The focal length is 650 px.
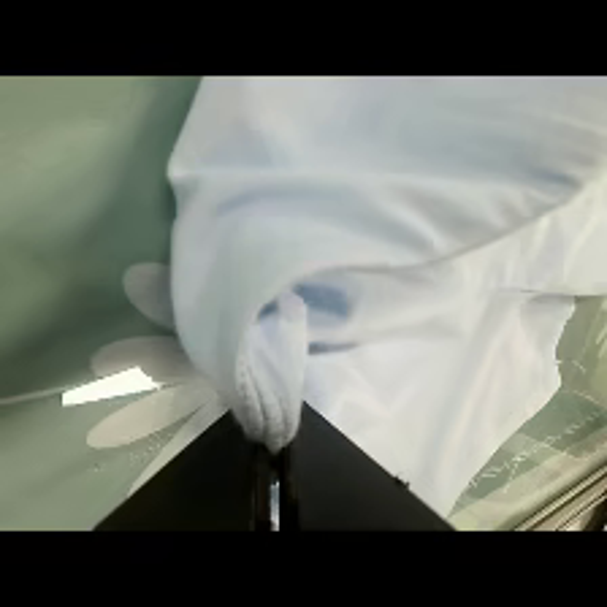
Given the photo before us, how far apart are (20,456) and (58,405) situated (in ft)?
0.048

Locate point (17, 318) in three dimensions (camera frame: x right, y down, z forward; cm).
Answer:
(-5.5, 0.1, 13.5)

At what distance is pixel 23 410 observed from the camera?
0.475 feet

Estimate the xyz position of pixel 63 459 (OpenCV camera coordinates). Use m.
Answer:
(-0.053, 0.035, 0.158)

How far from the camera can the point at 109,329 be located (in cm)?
15.1

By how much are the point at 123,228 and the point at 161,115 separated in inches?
1.00

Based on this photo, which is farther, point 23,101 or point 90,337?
point 90,337

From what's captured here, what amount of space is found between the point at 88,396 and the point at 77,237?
4.1cm

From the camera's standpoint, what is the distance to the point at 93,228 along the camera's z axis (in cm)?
13.7

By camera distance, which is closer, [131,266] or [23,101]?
[23,101]

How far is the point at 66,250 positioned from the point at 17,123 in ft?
0.091

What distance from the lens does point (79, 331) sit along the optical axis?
0.146 m

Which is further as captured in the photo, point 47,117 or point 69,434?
point 69,434

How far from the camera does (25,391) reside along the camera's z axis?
0.144 meters

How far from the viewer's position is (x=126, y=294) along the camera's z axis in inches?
5.88

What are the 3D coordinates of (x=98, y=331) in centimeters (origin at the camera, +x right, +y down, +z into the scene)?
(-4.2, 0.4, 15.0)

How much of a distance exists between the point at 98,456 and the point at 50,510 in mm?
17

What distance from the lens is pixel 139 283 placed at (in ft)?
0.492

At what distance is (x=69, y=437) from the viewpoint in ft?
0.513

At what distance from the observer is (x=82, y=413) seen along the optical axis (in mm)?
156

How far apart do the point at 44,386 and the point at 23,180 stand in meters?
0.048
